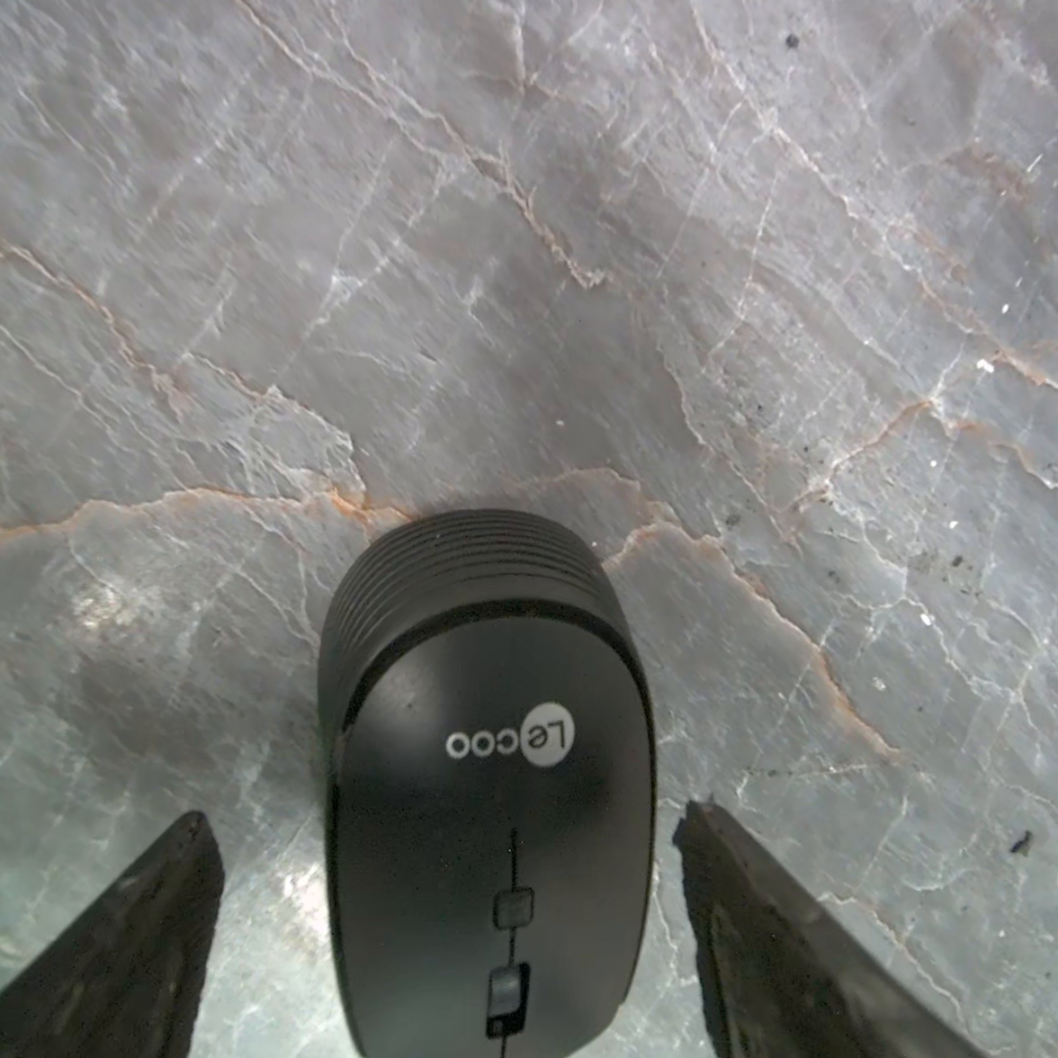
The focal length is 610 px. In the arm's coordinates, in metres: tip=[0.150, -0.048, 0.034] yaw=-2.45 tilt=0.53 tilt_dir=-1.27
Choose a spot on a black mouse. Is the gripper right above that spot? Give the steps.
Black mouse: at (493, 813)
Where the gripper would land: (450, 854)
Error right in the picture ≈ 0.007 m
Error up in the picture ≈ 0.006 m
Picture right, in the arm's axes = (cos(yaw), sin(yaw)) = (cos(-2.45), sin(-2.45)) = (-0.770, -0.638)
Picture up, in the arm's axes = (-sin(yaw), cos(yaw)) = (0.638, -0.770)
Move = error right × picture right + error up × picture up = 0.007 × (-0.770, -0.638) + 0.006 × (0.638, -0.770) = (-0.002, -0.009) m
Goal = tip + move = (0.150, -0.048) + (-0.002, -0.009) = (0.148, -0.057) m
Length of the move = √((-0.002)² + (-0.009)²) = 0.009 m
Lined up (within 0.02 m)? 0.009 < 0.02, so yes
